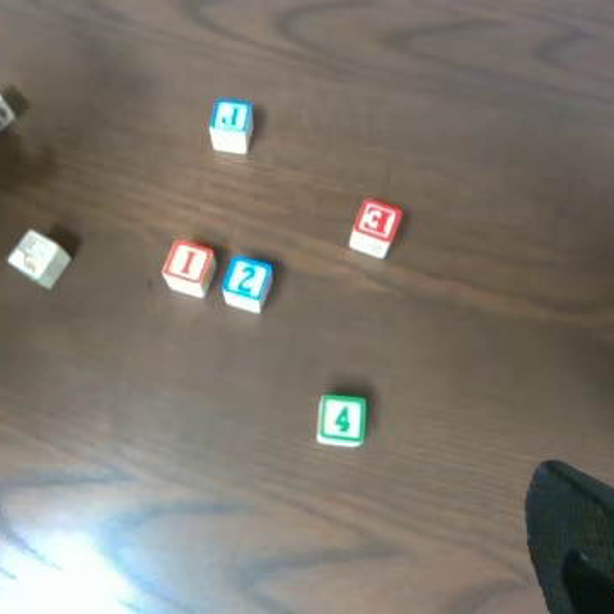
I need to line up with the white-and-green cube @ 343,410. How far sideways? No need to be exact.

right 6 centimeters

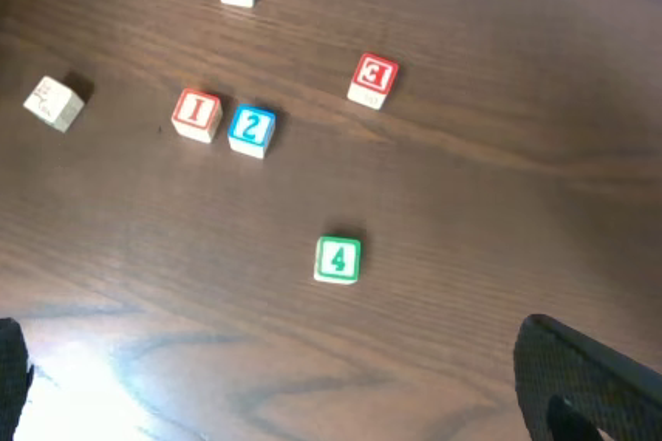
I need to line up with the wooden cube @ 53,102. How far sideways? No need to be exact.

left 17 centimeters

